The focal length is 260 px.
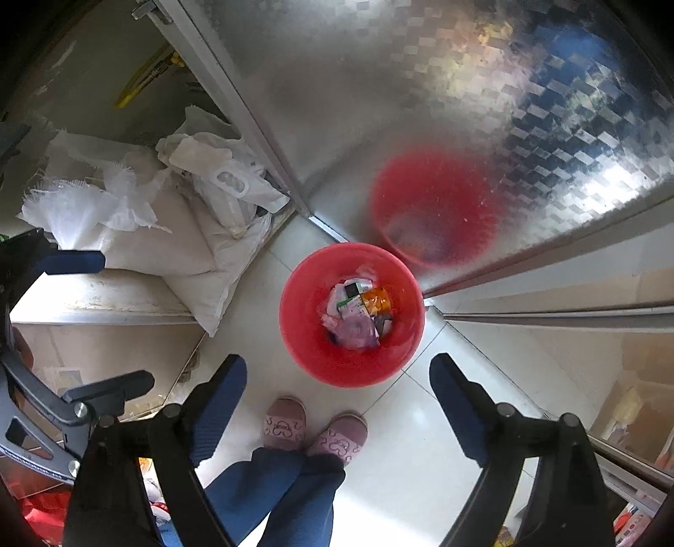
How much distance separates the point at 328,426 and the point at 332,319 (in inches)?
11.29

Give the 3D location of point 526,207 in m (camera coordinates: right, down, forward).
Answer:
(0.098, -0.042, 0.104)

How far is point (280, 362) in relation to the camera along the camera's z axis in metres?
0.624

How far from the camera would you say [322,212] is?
477 millimetres

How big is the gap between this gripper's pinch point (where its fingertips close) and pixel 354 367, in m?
0.341

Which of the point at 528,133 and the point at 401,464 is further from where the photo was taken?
the point at 401,464

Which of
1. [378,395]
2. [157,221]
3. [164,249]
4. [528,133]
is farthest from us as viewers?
[378,395]

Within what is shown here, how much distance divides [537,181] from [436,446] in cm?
70.0

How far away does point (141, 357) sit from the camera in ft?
1.349

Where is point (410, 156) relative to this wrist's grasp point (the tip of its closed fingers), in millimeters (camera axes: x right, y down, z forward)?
(45, -121, 17)

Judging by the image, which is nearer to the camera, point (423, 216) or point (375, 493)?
point (423, 216)

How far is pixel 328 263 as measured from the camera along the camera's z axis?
1.478 ft

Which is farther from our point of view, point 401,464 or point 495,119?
point 401,464

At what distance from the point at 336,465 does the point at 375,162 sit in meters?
0.614

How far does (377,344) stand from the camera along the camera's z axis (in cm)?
55.5

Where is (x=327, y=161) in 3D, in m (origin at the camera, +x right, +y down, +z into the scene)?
(-0.013, -0.131, 0.246)

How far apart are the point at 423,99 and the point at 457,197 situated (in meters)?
0.074

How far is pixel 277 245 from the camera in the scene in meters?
0.652

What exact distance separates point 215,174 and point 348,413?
60.2 centimetres

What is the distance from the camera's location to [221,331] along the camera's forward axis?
647 mm

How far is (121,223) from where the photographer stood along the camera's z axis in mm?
243

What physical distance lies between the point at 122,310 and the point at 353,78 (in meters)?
0.442

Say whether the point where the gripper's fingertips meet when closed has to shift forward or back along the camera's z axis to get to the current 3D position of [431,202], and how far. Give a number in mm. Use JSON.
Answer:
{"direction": "forward", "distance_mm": 52}

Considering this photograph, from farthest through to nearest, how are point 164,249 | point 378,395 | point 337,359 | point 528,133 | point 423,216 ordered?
1. point 378,395
2. point 337,359
3. point 164,249
4. point 423,216
5. point 528,133

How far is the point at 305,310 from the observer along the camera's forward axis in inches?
19.98

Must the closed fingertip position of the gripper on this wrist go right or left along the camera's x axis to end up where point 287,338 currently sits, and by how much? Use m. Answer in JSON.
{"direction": "left", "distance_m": 0.078}

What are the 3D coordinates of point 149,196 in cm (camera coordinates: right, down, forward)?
(-26.7, -12.8, 27.4)
